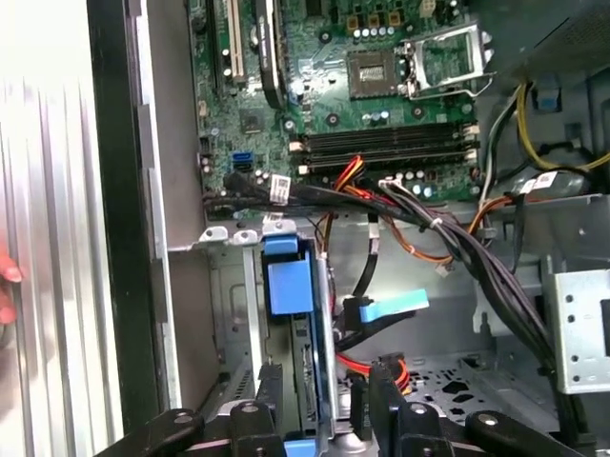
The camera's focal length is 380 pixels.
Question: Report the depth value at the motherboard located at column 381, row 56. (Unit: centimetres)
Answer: 33.0 cm.

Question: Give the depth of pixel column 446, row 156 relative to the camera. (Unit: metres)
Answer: 0.309 m.

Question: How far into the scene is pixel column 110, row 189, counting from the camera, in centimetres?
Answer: 17.9 cm.

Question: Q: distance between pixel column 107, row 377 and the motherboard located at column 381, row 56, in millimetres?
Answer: 388 mm.

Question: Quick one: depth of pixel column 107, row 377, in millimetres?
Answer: 355 mm.

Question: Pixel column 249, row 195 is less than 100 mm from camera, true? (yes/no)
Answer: No.

